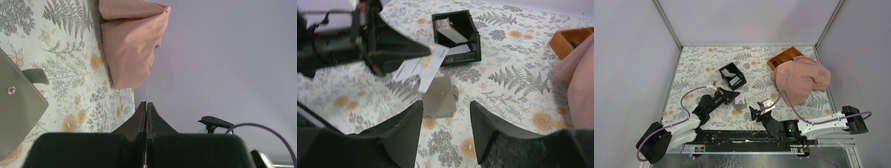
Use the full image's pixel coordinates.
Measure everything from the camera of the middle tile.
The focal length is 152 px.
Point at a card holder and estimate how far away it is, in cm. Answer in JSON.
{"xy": [438, 98], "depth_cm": 36.4}
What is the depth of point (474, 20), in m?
0.580
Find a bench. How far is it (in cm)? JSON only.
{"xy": [514, 80], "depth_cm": 40.4}
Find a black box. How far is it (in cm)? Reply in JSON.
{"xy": [474, 38], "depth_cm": 43.2}
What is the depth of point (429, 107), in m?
0.351
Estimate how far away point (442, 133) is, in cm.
33.3
